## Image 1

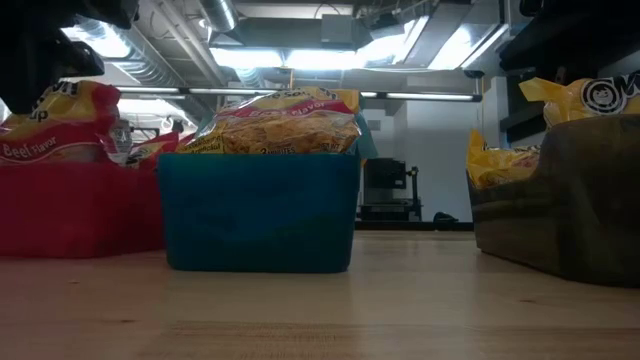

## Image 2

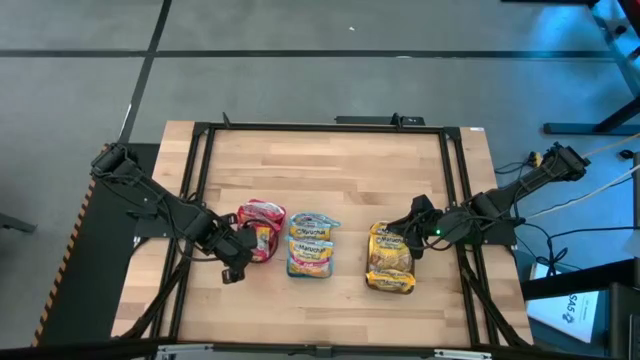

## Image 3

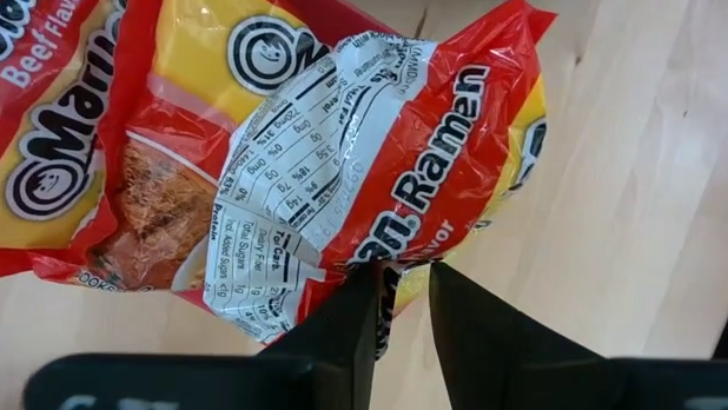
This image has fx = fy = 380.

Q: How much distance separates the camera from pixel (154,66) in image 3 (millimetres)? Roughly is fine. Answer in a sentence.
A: The depth is 103 mm.
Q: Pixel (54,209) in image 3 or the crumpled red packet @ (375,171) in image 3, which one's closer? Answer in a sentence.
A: Pretty sure it's the crumpled red packet @ (375,171) in image 3.
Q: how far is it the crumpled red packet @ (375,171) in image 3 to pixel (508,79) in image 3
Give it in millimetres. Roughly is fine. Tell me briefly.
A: About 36 mm apart.
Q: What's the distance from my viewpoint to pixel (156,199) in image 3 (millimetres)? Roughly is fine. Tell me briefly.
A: 116 mm or so.
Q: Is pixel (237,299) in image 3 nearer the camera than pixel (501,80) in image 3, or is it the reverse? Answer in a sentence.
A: Pixel (501,80) in image 3 is closest.
